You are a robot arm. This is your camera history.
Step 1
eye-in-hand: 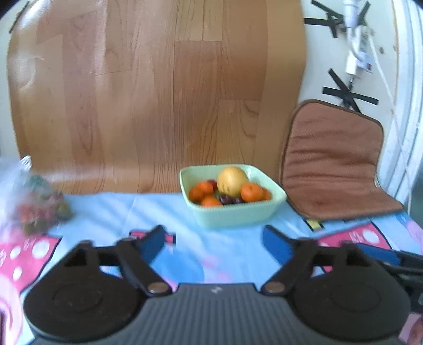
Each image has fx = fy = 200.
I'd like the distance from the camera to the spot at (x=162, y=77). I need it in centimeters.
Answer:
About 32.8 cm from the camera.
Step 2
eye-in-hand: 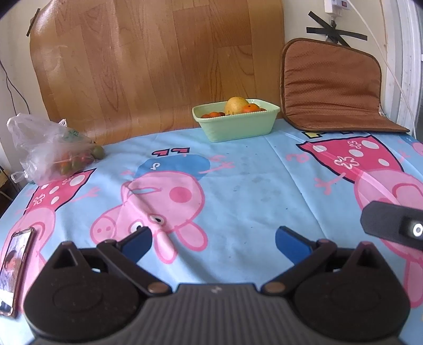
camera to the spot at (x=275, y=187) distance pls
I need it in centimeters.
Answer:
Roughly 23.8 cm.
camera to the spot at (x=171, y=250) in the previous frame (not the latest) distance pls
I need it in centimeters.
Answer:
Looks like 26.5 cm.
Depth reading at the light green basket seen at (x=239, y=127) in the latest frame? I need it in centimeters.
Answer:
Somewhere near 35.5 cm.
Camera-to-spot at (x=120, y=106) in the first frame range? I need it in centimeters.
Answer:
It's 35.0 cm away.
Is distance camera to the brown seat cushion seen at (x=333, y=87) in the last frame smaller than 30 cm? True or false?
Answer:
False.
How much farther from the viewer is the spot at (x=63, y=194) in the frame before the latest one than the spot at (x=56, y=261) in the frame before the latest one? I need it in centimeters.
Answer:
Estimated 16.2 cm.
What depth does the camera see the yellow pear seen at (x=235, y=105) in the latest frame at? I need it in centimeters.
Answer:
About 41.1 cm.
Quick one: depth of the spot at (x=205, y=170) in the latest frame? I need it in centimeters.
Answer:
Depth: 29.2 cm.
